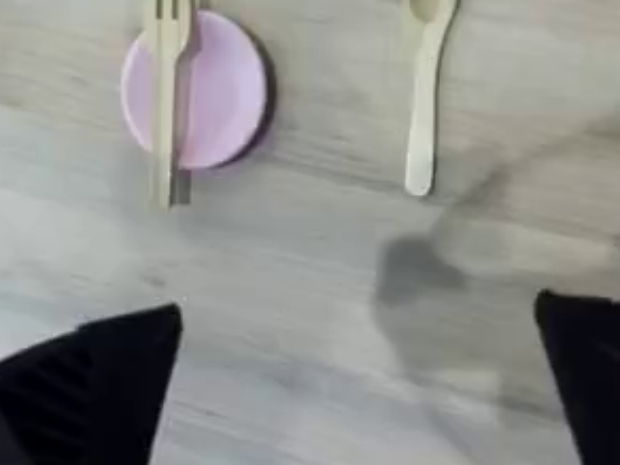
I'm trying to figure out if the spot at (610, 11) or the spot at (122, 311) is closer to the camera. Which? The spot at (610, 11)
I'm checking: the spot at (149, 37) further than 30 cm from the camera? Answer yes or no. Yes
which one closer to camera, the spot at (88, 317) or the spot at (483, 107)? The spot at (483, 107)
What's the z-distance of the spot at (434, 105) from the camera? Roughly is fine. About 37 cm
